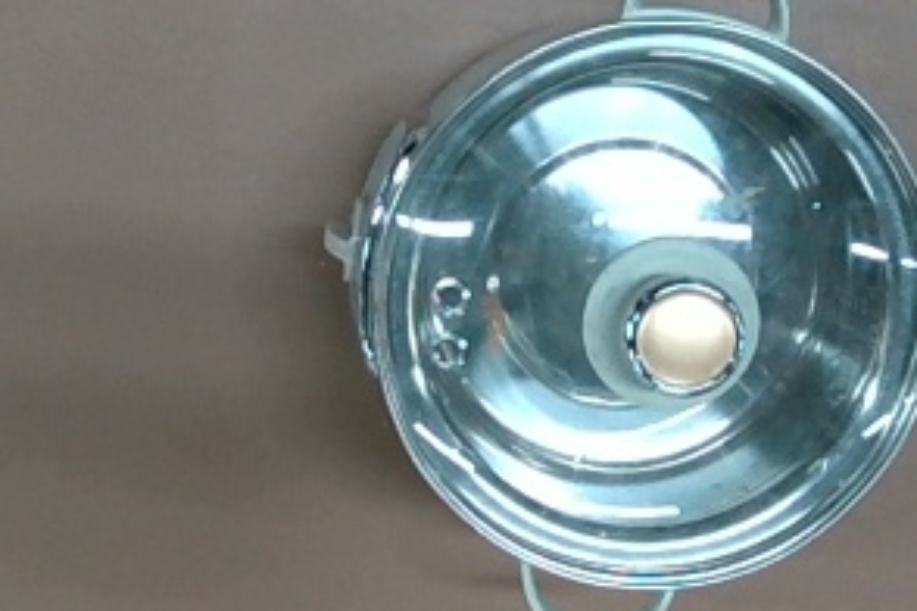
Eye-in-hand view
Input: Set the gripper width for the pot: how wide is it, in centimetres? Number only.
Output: 23.8
